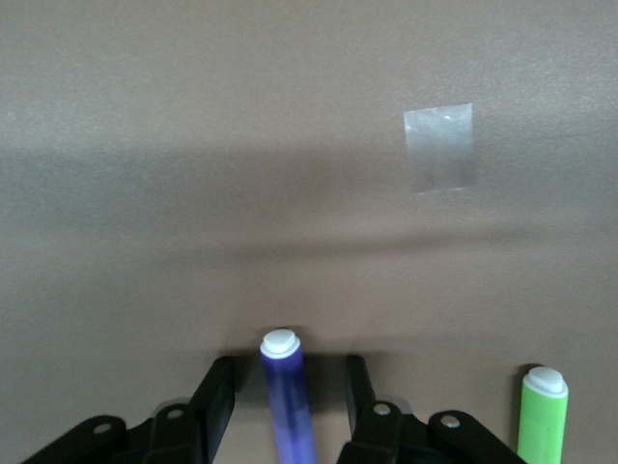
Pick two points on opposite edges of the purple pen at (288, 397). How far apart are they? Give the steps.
Real span ≈ 1.5 cm
Edges: (269, 401), (307, 394)
Span in the image = √((307 - 269)² + (401 - 394)²) = 39 px
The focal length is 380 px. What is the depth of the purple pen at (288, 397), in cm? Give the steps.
Depth = focal length · real span / span in the image = 380 · 1.5 / 39 = 14.6 cm
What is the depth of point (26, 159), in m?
0.135
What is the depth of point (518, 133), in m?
0.133
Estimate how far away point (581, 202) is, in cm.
13.8
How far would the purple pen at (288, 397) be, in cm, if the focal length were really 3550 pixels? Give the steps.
Depth = focal length · real span / span in the image = 3550 · 1.5 / 39 = 136.5 cm
